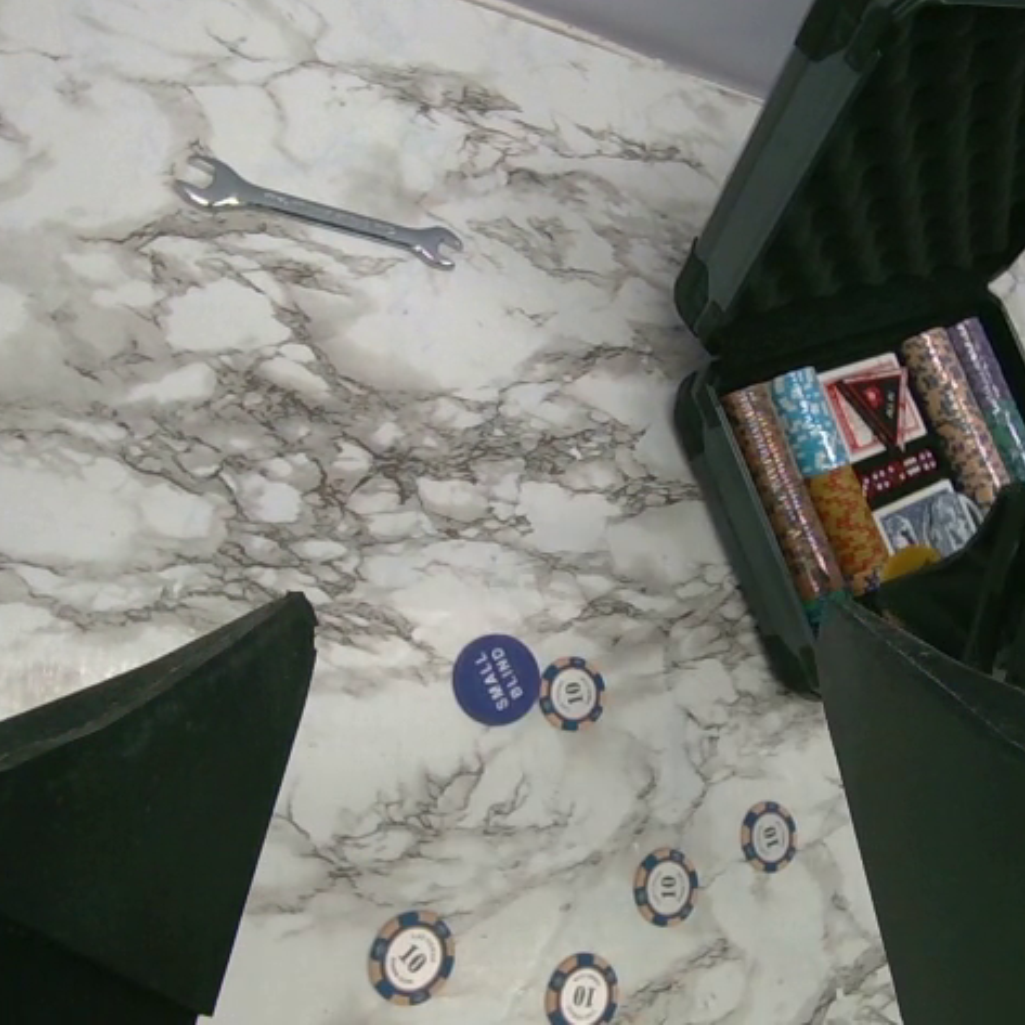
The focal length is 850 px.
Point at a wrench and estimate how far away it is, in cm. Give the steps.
Position in the image: (230, 191)
Endpoints: (208, 183), (440, 254)
Size in pixels = √((440 − 208)² + (254 − 183)²) = 243 px
Physical size ≈ 12.6 cm
Depth = focal length × physical size ÷ size in pixels = 850 × 12.6 ÷ 243 = 44.1 cm
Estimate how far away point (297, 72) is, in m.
0.479
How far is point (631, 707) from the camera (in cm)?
48.2
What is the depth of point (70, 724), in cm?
9.0
